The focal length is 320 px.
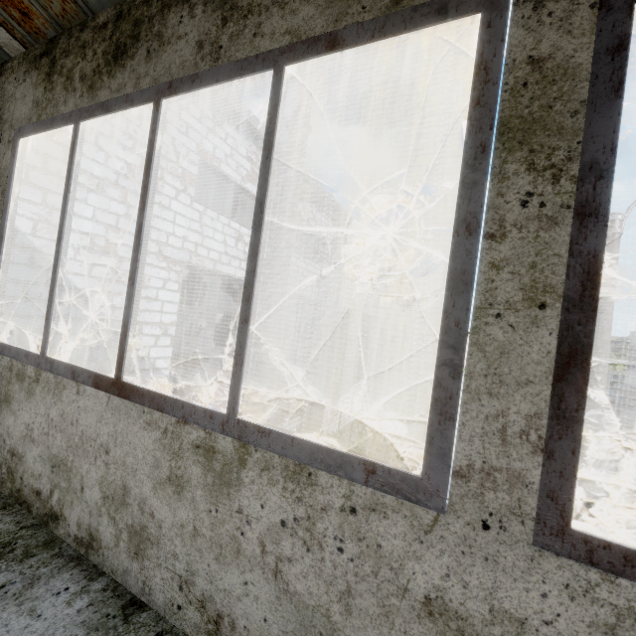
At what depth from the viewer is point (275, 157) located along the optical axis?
1.26 metres

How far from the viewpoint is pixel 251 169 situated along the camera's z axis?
9.18m

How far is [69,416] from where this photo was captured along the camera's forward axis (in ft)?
5.56

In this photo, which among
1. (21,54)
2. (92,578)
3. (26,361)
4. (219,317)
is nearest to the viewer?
(92,578)

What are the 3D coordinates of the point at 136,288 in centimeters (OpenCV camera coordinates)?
(-88, -14, 155)

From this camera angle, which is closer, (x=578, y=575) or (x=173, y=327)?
(x=578, y=575)

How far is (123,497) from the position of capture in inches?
57.7

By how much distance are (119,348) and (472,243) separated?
5.22ft

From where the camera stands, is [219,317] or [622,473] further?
[219,317]

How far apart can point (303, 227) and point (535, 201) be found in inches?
464

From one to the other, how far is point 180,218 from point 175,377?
20068 millimetres

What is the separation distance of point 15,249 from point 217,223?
4.23m

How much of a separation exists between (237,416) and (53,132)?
2.25 metres

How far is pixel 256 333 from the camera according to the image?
405 inches

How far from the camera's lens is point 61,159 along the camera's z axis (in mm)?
5113

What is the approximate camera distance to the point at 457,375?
90 centimetres

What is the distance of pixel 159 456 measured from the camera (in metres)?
1.38

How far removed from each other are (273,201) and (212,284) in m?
24.5

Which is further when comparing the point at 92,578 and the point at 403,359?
the point at 403,359

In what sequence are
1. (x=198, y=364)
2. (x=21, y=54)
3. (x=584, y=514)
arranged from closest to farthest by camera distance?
(x=21, y=54) → (x=584, y=514) → (x=198, y=364)

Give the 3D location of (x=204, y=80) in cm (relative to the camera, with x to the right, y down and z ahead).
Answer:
(-51, -106, 143)

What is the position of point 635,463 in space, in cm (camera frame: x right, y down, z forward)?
(1942, 891, 1945)

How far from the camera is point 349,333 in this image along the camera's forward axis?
18.2m
